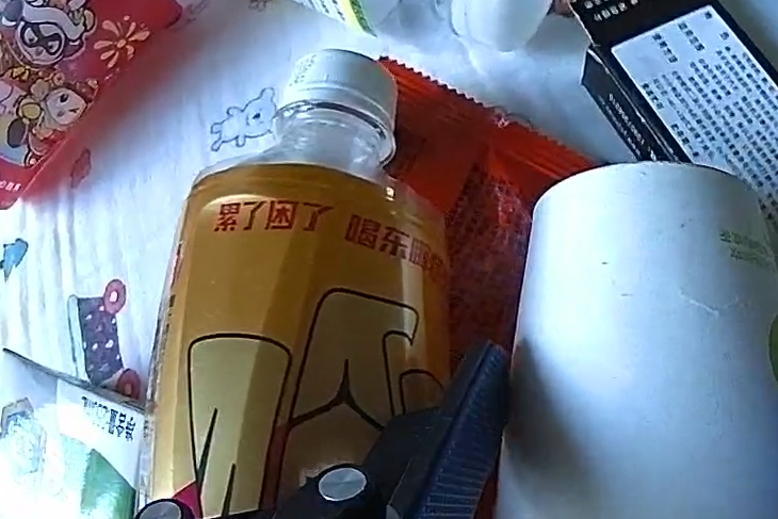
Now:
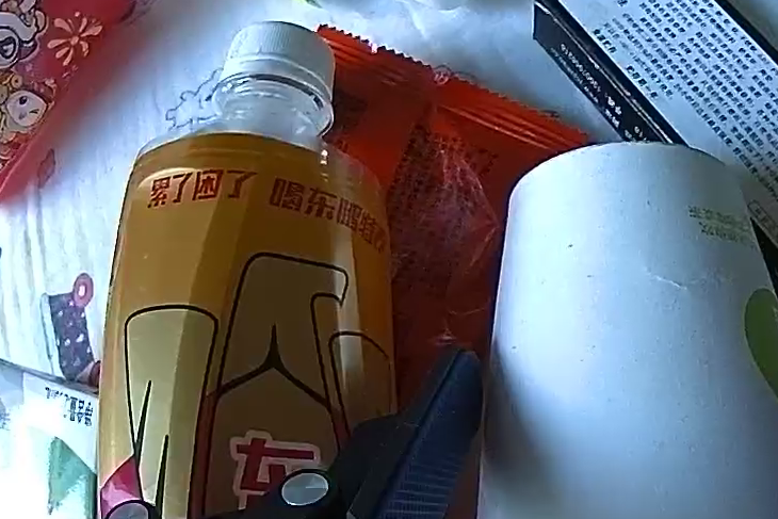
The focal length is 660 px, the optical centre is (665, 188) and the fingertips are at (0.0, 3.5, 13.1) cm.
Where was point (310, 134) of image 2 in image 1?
[371, 165]
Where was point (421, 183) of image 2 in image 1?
[476, 223]
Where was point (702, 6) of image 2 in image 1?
[749, 71]
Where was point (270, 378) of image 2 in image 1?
[341, 412]
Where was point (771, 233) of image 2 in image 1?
out of view
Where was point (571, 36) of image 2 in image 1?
[620, 87]
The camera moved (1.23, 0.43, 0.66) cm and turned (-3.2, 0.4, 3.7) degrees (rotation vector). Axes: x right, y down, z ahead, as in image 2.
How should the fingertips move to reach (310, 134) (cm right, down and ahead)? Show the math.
Match in image 1: (371, 165)
Lens distortion: too large to triangulate
Depth ≈ 13.9 cm
Right of the camera ≈ -8.4 cm
Down from the camera ≈ -1.3 cm
Offset = (right, down, depth) - fingertips = (-8.4, -1.3, 13.9) - (0.0, 3.5, 13.1) = (-8.4, -4.8, 0.8) cm
Would the fingertips close on that exact spot? no
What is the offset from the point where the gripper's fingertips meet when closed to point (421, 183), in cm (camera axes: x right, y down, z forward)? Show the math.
Match in image 1: (476, 223)
Lens distortion: too large to triangulate
Depth ≈ 16.1 cm
Right of the camera ≈ -6.2 cm
Down from the camera ≈ -0.1 cm
Offset = (right, down, depth) - fingertips = (-6.2, -0.1, 16.1) - (0.0, 3.5, 13.1) = (-6.2, -3.6, 3.0) cm
Would the fingertips close on that exact spot? no
